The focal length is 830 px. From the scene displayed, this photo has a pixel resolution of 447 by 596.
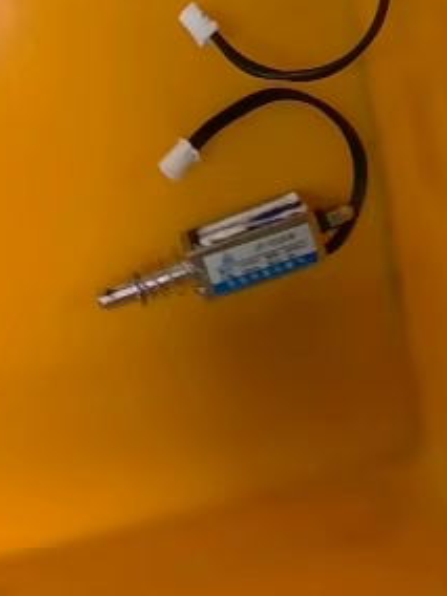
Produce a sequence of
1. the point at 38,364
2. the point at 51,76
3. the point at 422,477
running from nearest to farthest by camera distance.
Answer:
the point at 51,76
the point at 38,364
the point at 422,477

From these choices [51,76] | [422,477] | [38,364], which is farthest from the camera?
[422,477]

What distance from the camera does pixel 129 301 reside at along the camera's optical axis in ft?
0.658

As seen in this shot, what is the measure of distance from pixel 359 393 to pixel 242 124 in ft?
0.258

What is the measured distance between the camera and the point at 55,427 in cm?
21.5

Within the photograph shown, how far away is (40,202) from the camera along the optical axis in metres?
0.192

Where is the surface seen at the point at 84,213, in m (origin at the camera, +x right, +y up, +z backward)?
(-0.033, 0.020, -0.195)

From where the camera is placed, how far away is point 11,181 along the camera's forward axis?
0.190 m

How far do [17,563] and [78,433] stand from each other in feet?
0.142

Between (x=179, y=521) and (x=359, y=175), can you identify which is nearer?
(x=359, y=175)

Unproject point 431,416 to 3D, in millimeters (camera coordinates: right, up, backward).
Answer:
(53, -30, -223)

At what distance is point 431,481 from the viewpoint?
0.227m

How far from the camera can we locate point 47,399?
8.32 inches

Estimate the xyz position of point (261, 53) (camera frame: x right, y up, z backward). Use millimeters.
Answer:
(8, 56, -188)

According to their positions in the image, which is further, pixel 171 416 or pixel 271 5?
pixel 171 416

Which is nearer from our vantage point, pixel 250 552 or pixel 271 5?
pixel 271 5

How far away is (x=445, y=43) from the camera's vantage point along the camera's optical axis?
0.506ft

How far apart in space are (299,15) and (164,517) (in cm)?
13.5

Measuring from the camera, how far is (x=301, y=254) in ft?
0.626

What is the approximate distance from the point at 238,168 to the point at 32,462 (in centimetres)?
9.4

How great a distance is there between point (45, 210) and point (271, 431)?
0.277ft

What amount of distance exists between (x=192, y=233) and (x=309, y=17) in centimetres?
5.6

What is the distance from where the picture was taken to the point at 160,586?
21.1 cm
